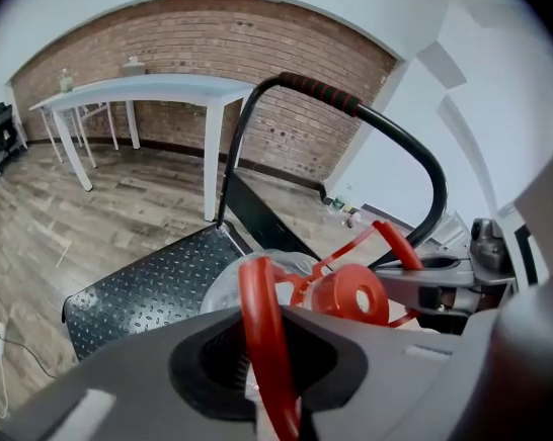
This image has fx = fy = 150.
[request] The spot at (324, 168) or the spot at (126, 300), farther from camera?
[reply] Looks like the spot at (324, 168).
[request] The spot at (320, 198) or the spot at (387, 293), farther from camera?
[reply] Looks like the spot at (320, 198).
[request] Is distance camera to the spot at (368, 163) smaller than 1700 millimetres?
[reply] yes
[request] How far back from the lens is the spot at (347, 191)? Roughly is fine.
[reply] 1278 millimetres, roughly.
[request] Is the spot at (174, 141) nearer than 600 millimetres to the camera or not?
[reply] no
